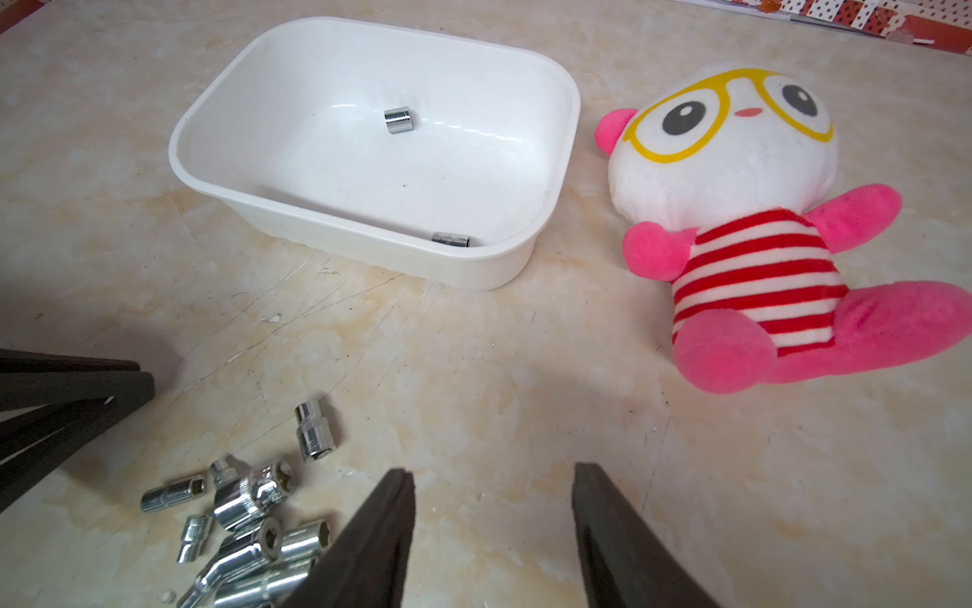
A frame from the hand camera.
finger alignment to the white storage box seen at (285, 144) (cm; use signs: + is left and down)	(17.5, -6.9)
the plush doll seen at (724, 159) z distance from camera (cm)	18.0
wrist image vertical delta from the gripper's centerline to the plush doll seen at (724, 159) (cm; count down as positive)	-6.9
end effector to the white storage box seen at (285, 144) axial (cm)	24.9
